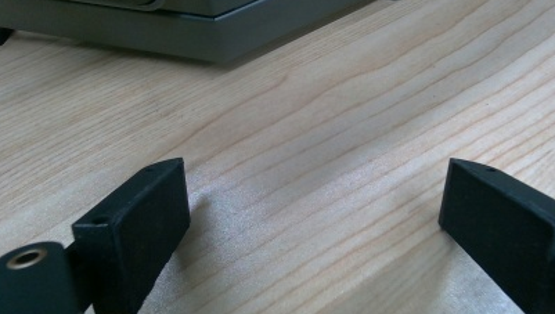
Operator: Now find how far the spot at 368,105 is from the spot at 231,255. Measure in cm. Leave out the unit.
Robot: 8.8
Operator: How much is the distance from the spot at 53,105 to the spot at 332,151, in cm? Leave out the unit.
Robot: 13.6
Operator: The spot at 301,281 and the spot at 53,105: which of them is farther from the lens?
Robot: spot at 53,105
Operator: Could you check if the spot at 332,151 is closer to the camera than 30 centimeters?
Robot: yes
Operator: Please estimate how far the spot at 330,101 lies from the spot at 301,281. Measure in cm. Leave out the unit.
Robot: 8.1
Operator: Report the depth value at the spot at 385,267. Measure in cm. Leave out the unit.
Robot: 10.2
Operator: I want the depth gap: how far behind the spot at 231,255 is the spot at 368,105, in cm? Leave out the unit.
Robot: 3.1
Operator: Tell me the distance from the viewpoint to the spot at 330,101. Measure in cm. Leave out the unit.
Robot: 14.1
